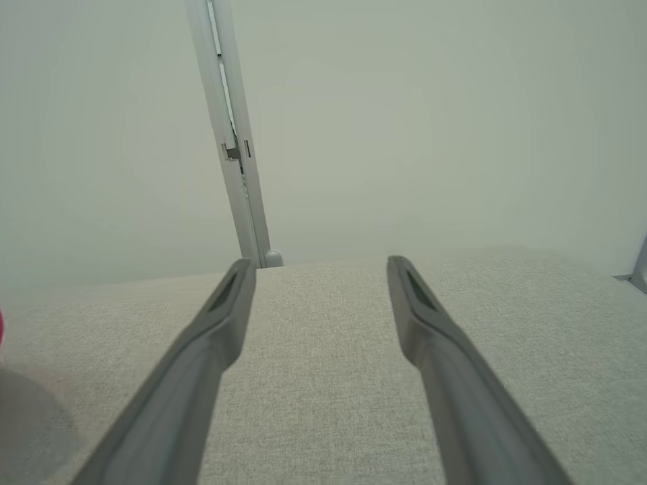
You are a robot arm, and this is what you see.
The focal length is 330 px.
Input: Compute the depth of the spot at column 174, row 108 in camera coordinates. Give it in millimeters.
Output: 639
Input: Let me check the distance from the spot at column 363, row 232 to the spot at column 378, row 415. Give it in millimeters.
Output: 563
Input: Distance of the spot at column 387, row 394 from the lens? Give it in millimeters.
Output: 252
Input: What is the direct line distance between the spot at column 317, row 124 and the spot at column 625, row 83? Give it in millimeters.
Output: 625
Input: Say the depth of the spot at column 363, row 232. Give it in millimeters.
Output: 778
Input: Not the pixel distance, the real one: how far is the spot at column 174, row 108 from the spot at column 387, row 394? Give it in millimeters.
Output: 640
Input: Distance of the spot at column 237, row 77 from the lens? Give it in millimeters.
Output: 632
